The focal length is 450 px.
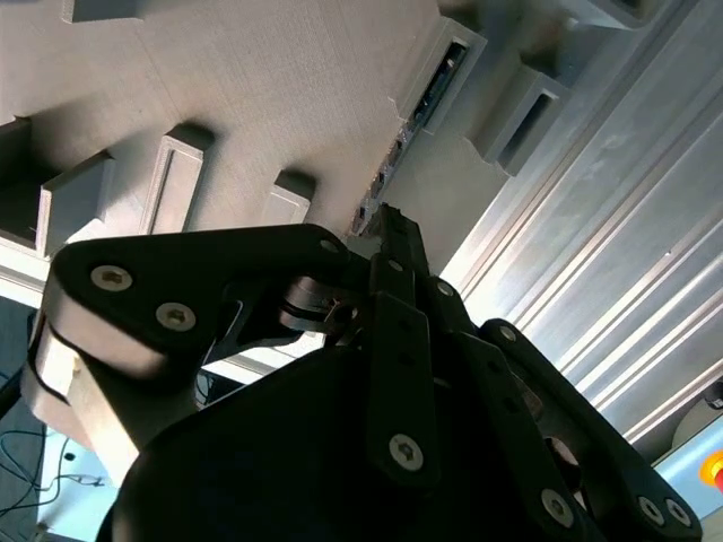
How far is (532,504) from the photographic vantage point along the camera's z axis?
0.216 ft

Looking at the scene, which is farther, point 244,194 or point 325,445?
point 244,194

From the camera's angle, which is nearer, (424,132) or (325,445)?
(325,445)

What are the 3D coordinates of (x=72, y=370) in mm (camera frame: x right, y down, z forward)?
(-49, 18, 75)

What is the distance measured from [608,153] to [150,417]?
0.197 m

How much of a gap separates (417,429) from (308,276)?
4.9cm

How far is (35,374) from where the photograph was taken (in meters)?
0.083

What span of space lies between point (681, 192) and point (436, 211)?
0.110 m

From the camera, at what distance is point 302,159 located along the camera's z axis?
0.191 meters

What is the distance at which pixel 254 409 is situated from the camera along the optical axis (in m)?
0.070

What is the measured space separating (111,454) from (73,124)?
16.8cm

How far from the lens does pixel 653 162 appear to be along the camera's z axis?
19.1cm

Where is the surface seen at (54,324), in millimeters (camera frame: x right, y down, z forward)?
(-51, 10, 74)

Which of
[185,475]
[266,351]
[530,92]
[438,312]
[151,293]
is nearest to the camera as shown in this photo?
[185,475]

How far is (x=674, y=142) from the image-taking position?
18.7 cm

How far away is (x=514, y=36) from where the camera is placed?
0.164m

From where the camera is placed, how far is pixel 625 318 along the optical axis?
237 mm

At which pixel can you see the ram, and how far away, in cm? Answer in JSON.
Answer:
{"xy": [420, 107], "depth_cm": 15.6}
